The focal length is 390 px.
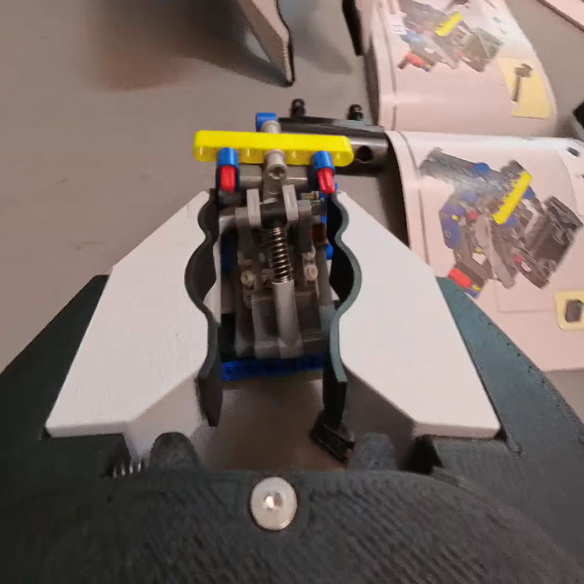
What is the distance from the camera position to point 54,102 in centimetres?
18.1

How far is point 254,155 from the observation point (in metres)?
0.126

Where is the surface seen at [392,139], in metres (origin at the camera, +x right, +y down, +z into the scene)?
(0.051, -0.079, 0.195)

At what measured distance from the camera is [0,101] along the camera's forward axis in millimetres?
177

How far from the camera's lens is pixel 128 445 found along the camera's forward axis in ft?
0.220

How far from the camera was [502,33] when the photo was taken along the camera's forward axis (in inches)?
9.23

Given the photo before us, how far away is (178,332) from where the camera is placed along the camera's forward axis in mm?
79

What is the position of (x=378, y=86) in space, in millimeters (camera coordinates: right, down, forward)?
(48, -116, 208)

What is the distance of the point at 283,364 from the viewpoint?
0.492ft

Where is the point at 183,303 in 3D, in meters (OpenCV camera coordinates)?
(-0.023, 0.002, 0.084)

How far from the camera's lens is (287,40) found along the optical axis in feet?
0.611

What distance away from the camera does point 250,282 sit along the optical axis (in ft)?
0.449

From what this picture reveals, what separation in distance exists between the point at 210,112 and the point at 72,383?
16.8 cm
